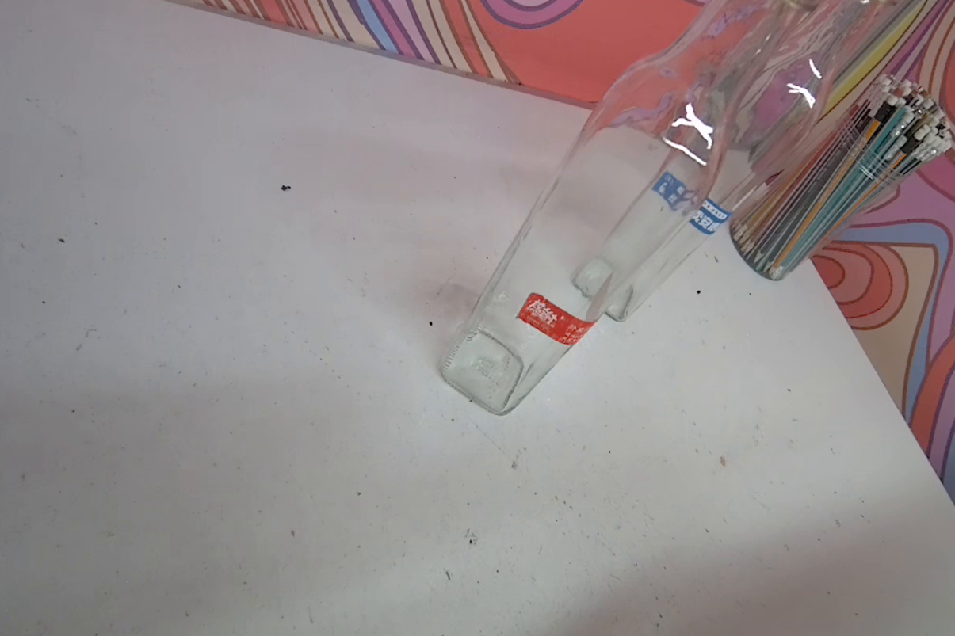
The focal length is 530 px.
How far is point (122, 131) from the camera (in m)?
0.312
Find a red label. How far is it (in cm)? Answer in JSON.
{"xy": [543, 315], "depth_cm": 26.3}
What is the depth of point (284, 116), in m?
0.375
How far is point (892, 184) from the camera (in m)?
0.492
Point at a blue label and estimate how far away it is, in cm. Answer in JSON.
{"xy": [675, 193], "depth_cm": 20.5}
